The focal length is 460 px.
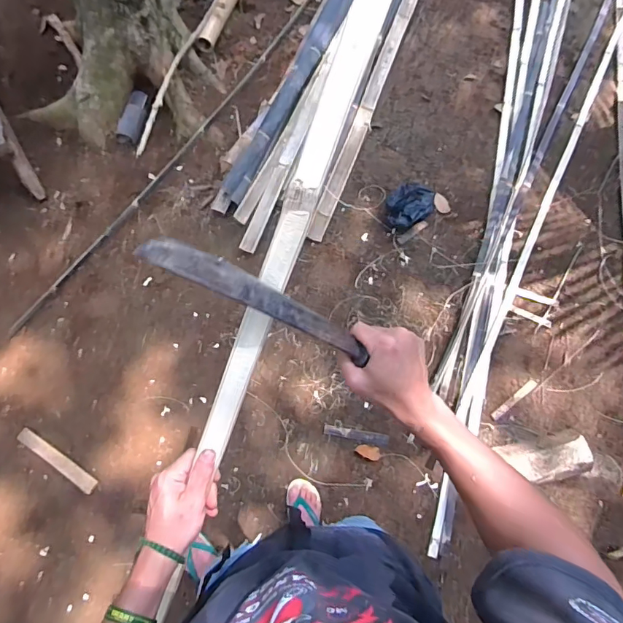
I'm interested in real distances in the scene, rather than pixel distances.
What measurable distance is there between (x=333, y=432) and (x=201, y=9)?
202.2cm

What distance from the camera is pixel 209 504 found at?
1.752ft

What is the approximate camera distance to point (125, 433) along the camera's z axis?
4.897 feet

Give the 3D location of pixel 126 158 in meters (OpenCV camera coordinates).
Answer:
(-0.761, -0.625, 1.893)

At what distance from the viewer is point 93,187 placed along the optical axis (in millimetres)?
1881

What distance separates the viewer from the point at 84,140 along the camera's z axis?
1.96 m

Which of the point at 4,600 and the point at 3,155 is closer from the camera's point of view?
the point at 4,600

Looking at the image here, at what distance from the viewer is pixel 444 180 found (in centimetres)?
183.3

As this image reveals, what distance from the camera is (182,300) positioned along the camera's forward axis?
1664mm

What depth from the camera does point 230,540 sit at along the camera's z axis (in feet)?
4.50

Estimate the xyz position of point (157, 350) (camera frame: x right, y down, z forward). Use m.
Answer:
(-0.541, 0.138, 1.590)

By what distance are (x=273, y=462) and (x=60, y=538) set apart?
70.1 centimetres

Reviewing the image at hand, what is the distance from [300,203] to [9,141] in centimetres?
177.5

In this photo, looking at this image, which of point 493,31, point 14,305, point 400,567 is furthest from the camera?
point 493,31

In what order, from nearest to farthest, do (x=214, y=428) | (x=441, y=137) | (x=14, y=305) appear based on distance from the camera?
(x=214, y=428) → (x=14, y=305) → (x=441, y=137)

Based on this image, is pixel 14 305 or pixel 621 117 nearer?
pixel 14 305

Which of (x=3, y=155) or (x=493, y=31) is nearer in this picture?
(x=3, y=155)

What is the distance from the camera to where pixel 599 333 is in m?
1.63

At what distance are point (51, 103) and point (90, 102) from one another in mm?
210

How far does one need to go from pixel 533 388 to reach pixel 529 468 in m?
0.30

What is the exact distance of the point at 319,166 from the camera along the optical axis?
45.2cm

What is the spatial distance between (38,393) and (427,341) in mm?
1373

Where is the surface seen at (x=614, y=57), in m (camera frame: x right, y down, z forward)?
(1.336, -1.115, 2.087)
